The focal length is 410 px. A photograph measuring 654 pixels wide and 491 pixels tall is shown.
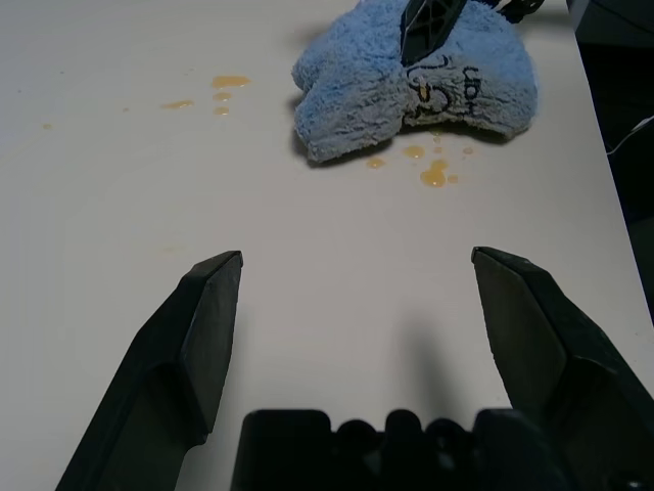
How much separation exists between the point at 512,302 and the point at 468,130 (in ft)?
0.630

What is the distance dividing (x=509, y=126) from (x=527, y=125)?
0.023m

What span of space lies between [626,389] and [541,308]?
0.072 ft

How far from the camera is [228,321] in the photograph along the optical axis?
0.106 m

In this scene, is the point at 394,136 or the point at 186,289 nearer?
the point at 186,289

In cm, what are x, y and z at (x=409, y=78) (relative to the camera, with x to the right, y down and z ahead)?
(4.9, -10.2, 24.3)

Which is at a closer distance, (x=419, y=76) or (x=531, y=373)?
(x=531, y=373)

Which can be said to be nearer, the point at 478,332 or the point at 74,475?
the point at 74,475

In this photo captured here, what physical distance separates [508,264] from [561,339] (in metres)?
0.030

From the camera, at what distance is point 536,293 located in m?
0.092

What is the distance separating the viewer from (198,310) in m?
0.086

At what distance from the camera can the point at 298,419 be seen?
0.217 feet

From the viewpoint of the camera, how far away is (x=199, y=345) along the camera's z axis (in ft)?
0.277

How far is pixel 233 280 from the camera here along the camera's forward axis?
4.40 inches

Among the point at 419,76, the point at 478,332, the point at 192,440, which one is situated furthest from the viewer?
the point at 419,76

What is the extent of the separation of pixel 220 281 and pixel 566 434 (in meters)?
0.084

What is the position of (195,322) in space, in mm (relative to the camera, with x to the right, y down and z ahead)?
(-27, 16, 84)

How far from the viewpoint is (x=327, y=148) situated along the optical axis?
235 mm

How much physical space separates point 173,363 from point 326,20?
1.260 feet

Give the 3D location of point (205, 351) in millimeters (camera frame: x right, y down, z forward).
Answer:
(-27, 23, 88)

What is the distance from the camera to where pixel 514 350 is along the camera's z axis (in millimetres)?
98

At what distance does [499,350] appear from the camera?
0.349 feet

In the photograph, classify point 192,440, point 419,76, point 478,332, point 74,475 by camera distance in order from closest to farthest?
point 74,475 < point 192,440 < point 478,332 < point 419,76
